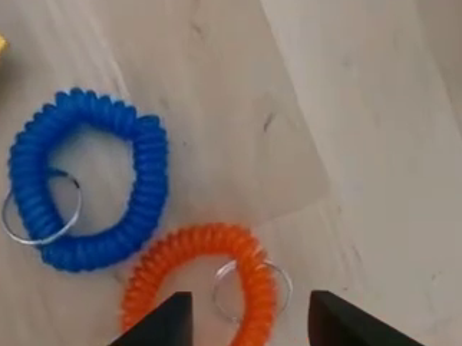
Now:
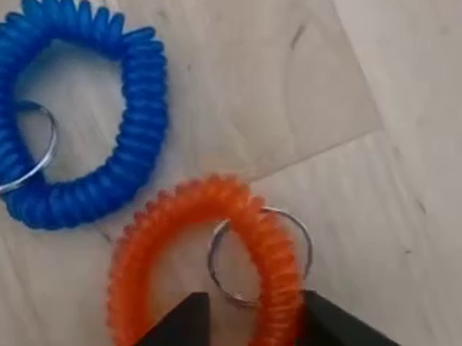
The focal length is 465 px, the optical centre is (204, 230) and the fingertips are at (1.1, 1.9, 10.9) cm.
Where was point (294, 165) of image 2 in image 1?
[263, 223]
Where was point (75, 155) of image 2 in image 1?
[95, 215]
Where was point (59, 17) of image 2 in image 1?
[85, 107]
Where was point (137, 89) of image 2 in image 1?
[145, 166]
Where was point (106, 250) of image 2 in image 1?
[118, 288]
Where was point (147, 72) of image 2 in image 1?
[153, 151]
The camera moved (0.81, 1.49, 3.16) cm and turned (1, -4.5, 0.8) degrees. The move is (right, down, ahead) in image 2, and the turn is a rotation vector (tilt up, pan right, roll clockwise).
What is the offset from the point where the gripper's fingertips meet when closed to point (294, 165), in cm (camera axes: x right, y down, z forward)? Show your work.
Match in image 1: (263, 223)
Lens distortion: small
Without the rotation = (263, 223) rotated by (-1, 4.5, -0.8) degrees = (301, 230)
Disparity in y = 230 - 165 = 65 px
Pixels from centre = 230 - 230 = 0 px
Depth = (focal length * move down - pixels from centre * move ahead) / disparity = (465 * 1.49 - 0 * 3.16) / 65 = (692.85 - 0) / 65 = 692.85 / 65 = 10.7 cm
Right of the camera = (x - centre x) * depth / focal length = (294 - 204) * 10.7 / 465 = 2.1 cm
Down from the camera = (y - centre y) * depth / focal length = (165 - 230) * 10.7 / 465 = -1.5 cm
From the fingertips = (right, down, depth) - fingertips = (2.1, -1.5, 10.7) - (1.1, 1.9, 10.9) = (1.0, -3.4, -0.2) cm
Between the fingers? no
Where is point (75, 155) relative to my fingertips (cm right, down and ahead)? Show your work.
Match in image 1: (95, 215)
Lens distortion: small
Without the rotation = (95, 215) rotated by (-1, 4.5, -0.8) degrees = (133, 225)
Disparity in y = 225 - 155 = 70 px
Pixels from centre = 225 - 230 = -5 px
Depth = (focal length * move down - pixels from centre * move ahead) / disparity = (465 * 1.49 - (-5) * 3.16) / 70 = (692.85 - (-15.8)) / 70 = 708.65 / 70 = 10.1 cm
Right of the camera = (x - centre x) * depth / focal length = (75 - 204) * 10.1 / 465 = -2.8 cm
Down from the camera = (y - centre y) * depth / focal length = (155 - 230) * 10.1 / 465 = -1.6 cm
From the fingertips = (right, down, depth) - fingertips = (-2.8, -1.6, 10.1) - (1.1, 1.9, 10.9) = (-3.9, -3.5, -0.8) cm
Between the fingers? no
